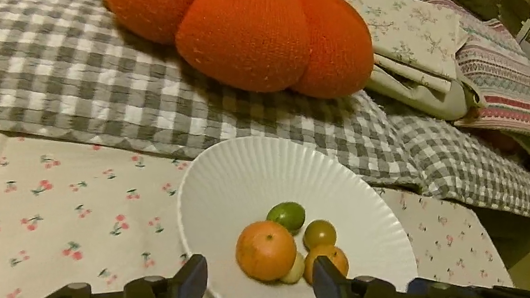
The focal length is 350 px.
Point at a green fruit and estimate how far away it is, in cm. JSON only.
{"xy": [287, 213], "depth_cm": 28.5}
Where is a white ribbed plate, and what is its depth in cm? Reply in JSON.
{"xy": [237, 179], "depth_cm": 29.4}
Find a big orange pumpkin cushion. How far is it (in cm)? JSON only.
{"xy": [253, 31], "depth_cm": 28.5}
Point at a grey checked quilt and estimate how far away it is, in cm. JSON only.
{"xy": [31, 54], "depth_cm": 25.3}
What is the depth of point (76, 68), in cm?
27.2
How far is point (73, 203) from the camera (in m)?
0.239
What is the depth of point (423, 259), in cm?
35.7
